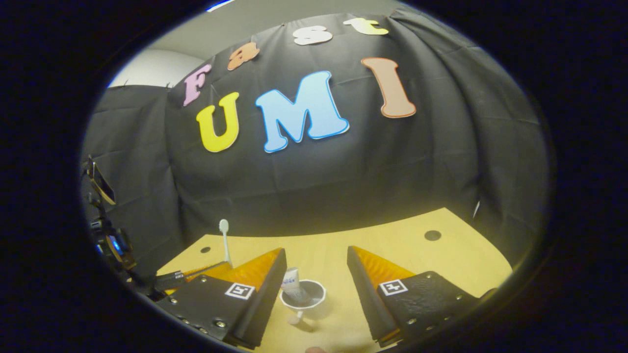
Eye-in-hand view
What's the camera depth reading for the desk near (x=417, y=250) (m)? Approx. 0.291 m.
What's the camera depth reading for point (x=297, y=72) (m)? Approx. 0.498 m.
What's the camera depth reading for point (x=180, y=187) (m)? Approx. 0.715 m.
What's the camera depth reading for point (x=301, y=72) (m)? Approx. 0.495 m.
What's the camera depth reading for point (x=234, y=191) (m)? Approx. 0.671 m.
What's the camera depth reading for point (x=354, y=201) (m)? Approx. 0.567 m.
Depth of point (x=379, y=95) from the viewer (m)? Approx. 0.456 m.
